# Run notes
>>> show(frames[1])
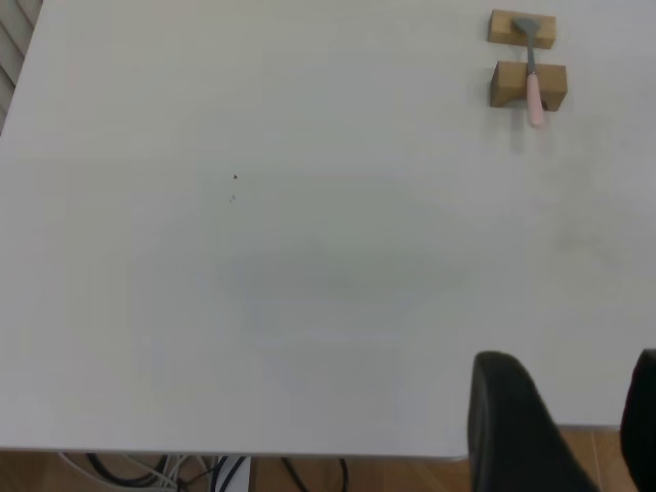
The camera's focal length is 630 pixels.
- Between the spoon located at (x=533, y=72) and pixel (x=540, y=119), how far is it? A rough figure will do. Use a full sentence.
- In the real scene, pixel (x=540, y=119) and the spoon located at (x=533, y=72) are separated by 48mm, point to point.
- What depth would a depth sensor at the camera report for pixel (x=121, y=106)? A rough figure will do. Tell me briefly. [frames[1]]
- The estimated depth of pixel (x=121, y=106) from the camera is 584mm.
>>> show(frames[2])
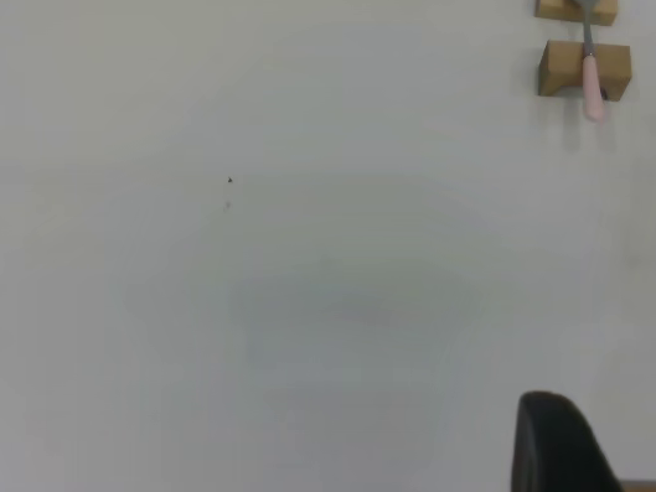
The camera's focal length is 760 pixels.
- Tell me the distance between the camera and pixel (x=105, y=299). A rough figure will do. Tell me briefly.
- The camera sees pixel (x=105, y=299) at a depth of 516mm.
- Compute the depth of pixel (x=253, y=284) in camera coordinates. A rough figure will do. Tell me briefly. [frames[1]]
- In camera coordinates, pixel (x=253, y=284) has a depth of 507mm.
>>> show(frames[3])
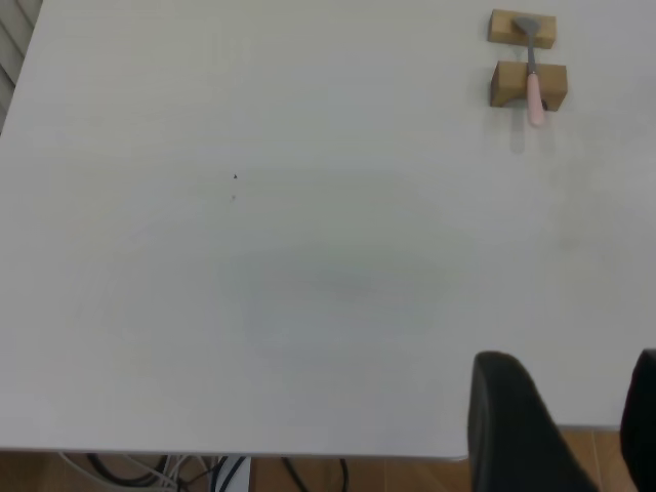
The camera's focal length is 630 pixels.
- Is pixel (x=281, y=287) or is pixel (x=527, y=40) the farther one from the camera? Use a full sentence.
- In this photo, of pixel (x=281, y=287) and pixel (x=527, y=40), the more distant one is pixel (x=527, y=40).
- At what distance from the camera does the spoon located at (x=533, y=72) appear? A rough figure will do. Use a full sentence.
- From the lens, the spoon located at (x=533, y=72) is about 545mm away.
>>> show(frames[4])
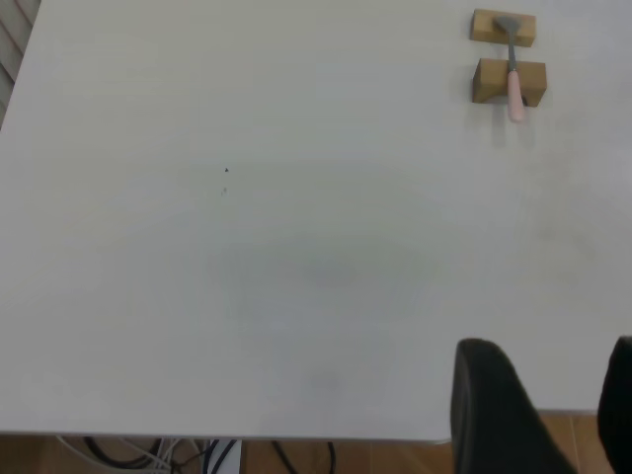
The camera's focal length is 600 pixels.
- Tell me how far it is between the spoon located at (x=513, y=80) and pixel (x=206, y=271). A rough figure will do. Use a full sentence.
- Measured point to point, the spoon located at (x=513, y=80) and pixel (x=206, y=271) are 316mm apart.
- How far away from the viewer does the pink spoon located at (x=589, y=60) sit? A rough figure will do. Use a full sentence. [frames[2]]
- The pink spoon located at (x=589, y=60) is at a depth of 542mm.
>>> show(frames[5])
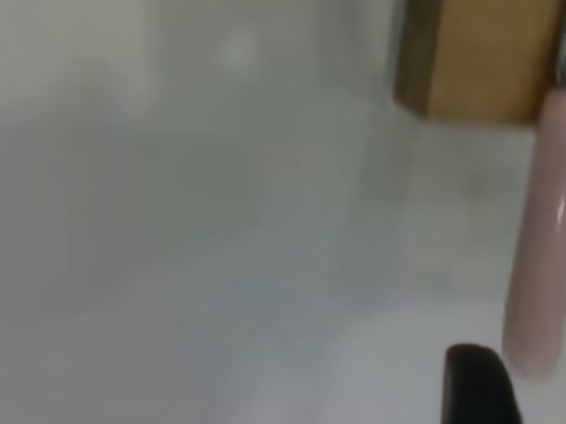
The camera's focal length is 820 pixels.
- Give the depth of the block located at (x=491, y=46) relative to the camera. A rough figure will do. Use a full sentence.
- The distance from the camera to the block located at (x=491, y=46) is 190mm.
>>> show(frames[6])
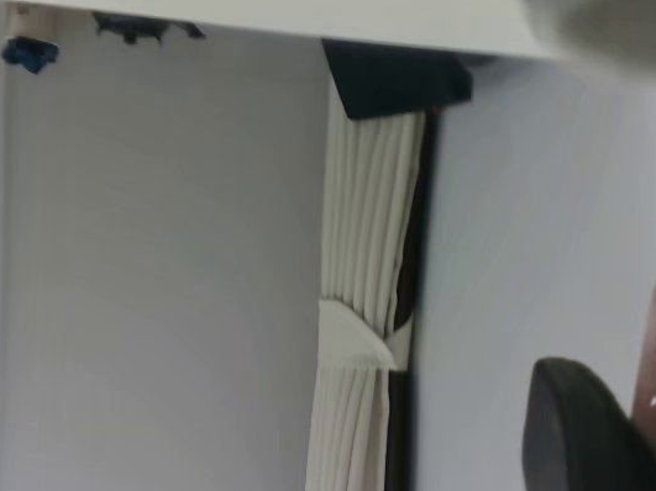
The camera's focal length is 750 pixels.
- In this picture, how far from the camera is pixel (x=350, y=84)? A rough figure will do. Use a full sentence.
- From where the picture was taken, pixel (x=350, y=84) is about 1104mm away.
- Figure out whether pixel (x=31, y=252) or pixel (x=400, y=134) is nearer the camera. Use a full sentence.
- Out of pixel (x=400, y=134) and pixel (x=31, y=252), closest to the camera is pixel (x=400, y=134).
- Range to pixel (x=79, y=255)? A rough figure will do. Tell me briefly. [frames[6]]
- Pixel (x=79, y=255) appears at a camera distance of 1316mm.
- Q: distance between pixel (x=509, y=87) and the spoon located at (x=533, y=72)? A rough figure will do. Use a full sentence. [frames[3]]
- The segment joining pixel (x=509, y=87) and the spoon located at (x=533, y=72) has a length of 23mm.
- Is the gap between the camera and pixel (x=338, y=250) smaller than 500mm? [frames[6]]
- no
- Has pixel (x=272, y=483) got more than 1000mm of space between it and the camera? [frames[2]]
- no
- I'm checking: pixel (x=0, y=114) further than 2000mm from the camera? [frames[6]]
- no
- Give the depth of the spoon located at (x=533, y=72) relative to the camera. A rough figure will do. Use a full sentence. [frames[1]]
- The z-distance from the camera to the spoon located at (x=533, y=72) is 545mm.
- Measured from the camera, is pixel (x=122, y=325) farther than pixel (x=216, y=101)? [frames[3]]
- no
